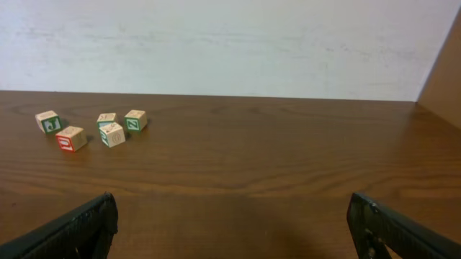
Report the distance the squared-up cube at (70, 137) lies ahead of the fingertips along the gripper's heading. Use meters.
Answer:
0.26 m
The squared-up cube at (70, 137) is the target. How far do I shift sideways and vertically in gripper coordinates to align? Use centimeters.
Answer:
left by 26 cm, down by 10 cm
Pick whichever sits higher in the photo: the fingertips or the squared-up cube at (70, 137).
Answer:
the squared-up cube at (70, 137)
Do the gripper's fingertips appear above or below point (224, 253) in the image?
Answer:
above
